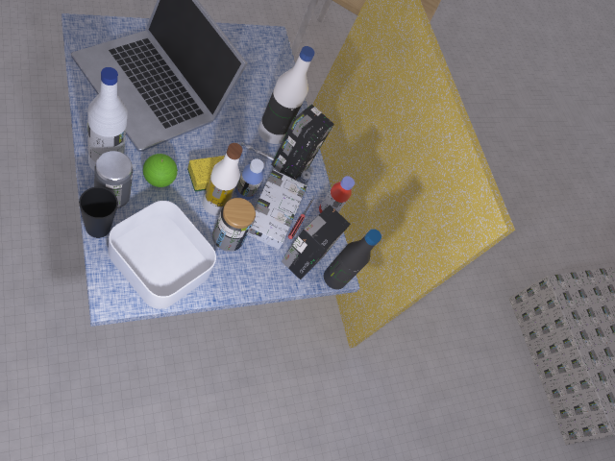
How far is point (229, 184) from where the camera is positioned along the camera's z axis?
1260 millimetres

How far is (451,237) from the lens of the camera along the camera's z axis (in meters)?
1.429

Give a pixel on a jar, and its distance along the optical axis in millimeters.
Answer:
(114, 175), 1199 millimeters

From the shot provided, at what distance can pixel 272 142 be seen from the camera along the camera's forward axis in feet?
4.970

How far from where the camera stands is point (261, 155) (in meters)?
1.485

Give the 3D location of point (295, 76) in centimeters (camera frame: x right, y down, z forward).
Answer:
(-2.7, -34.9, 133.1)

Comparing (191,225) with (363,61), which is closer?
(191,225)

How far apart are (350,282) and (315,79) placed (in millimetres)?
1354

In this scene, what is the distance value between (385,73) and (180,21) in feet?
1.888

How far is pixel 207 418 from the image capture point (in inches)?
69.10

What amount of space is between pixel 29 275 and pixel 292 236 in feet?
2.946

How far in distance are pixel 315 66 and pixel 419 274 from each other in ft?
4.291

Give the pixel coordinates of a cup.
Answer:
(98, 207)

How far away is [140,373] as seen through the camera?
1.753 metres

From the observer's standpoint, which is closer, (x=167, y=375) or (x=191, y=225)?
(x=191, y=225)

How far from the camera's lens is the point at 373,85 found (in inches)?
67.73

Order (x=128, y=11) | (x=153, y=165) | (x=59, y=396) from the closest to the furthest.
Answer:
1. (x=153, y=165)
2. (x=59, y=396)
3. (x=128, y=11)

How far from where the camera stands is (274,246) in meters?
1.379

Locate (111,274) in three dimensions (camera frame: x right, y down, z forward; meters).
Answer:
(-0.410, 0.092, 1.235)
